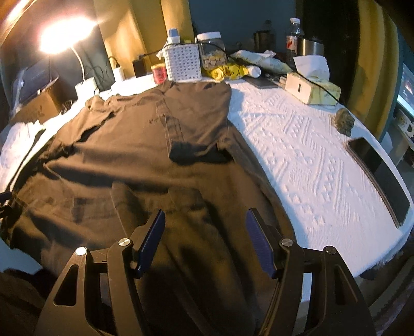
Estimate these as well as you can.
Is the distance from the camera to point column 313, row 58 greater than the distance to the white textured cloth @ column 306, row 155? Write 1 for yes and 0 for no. 1
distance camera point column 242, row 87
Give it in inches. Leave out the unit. 13.5
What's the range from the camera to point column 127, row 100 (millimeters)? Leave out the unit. 343
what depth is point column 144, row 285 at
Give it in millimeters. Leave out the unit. 89
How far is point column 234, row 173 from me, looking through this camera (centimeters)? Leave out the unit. 16.1
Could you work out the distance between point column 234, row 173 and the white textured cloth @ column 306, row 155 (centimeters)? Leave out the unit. 10.2
